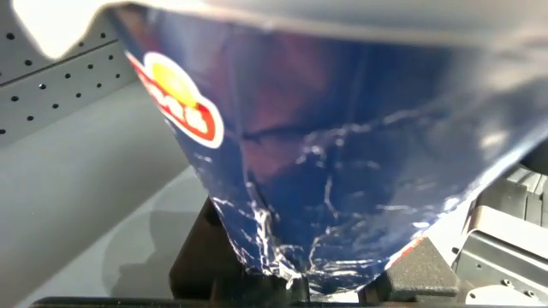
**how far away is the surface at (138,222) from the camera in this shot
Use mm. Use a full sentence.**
Relative to the camera, the surface at (138,222) sits at a depth of 227 millimetres.

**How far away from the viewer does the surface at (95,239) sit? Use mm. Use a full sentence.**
The distance between the camera and the surface at (95,239) comes out to 214 millimetres.

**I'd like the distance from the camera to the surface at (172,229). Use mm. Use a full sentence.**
In this image, the depth of the surface at (172,229) is roughly 227 millimetres.

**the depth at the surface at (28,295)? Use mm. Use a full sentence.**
The distance between the camera and the surface at (28,295) comes out to 184 millimetres.

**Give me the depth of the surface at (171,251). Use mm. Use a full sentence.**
From where the picture was taken, the surface at (171,251) is about 215 millimetres away.

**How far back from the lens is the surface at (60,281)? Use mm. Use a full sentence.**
The surface at (60,281) lies at roughly 193 millimetres from the camera.

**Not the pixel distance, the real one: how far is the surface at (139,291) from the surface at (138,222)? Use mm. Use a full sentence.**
Measured point to point, the surface at (139,291) and the surface at (138,222) are 55 millimetres apart.

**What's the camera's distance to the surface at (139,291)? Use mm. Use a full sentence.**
The z-distance from the camera to the surface at (139,291) is 194 millimetres.

